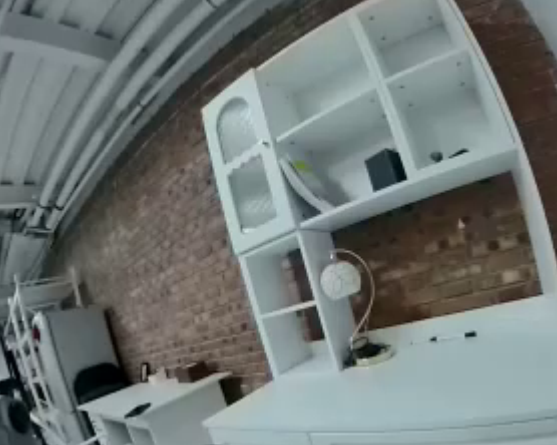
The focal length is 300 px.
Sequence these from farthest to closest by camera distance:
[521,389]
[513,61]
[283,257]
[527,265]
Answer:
[283,257] → [513,61] → [527,265] → [521,389]

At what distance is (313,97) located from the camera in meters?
1.29

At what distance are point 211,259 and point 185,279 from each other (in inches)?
11.35

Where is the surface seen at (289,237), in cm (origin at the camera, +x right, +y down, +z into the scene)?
(3.7, 5.0, 105.9)

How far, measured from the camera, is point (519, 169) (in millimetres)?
693

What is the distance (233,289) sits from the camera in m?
1.66

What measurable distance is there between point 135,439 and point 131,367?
122.9 centimetres

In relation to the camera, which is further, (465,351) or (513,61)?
(513,61)

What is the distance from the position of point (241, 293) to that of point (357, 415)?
113.9 cm

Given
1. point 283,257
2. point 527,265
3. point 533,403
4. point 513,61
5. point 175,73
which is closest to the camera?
point 533,403

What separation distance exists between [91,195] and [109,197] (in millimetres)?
436

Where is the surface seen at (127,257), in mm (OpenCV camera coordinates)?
(-1210, 235, 2377)

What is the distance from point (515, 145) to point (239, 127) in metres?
0.94

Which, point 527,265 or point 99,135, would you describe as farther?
point 99,135

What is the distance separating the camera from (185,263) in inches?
75.24

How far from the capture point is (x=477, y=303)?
2.977ft

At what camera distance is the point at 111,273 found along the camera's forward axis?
2.57 metres

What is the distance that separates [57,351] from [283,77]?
256.0 cm

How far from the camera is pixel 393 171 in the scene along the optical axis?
0.86 meters

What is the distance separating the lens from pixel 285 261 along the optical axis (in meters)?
1.38

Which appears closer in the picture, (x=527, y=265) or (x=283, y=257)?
(x=527, y=265)

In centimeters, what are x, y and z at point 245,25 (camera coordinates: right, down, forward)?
(-21.6, -113.3, 170.7)

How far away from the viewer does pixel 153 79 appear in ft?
6.19
